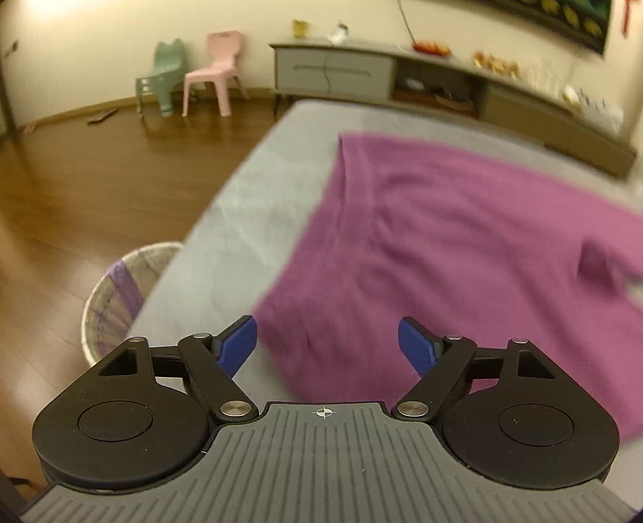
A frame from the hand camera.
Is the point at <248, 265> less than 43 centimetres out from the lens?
yes

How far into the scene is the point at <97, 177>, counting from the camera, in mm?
Estimated at 1223 millimetres.

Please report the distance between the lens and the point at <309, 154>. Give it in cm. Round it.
Roughly 40 centimetres from the viewpoint.

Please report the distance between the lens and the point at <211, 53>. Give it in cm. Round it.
I'd say 165 centimetres.

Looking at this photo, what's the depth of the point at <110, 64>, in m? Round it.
Maybe 1.76 metres.

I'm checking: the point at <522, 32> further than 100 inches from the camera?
no

